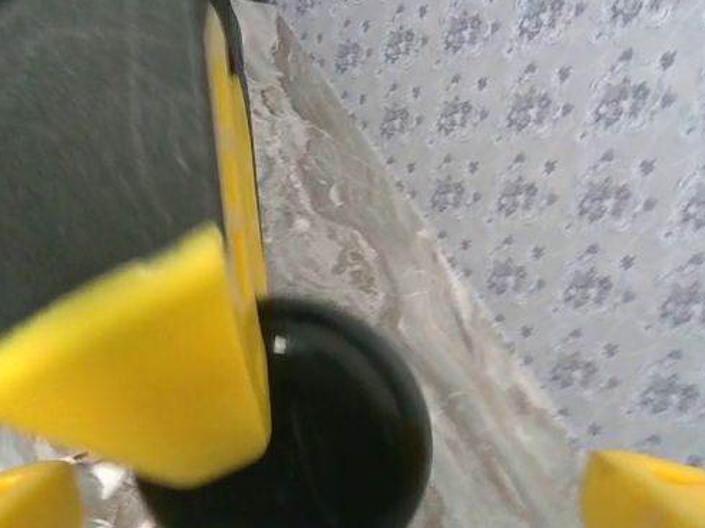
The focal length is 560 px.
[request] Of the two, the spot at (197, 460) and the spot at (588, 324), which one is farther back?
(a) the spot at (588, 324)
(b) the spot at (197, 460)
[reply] (a)
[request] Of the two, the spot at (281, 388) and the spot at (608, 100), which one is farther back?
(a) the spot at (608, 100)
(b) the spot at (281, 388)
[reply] (a)
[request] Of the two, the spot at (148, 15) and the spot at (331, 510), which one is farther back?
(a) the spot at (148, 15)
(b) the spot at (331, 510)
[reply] (b)
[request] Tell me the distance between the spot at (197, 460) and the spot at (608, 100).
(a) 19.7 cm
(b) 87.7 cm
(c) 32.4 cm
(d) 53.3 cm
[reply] (d)
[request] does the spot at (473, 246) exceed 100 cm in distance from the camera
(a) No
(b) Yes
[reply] (a)
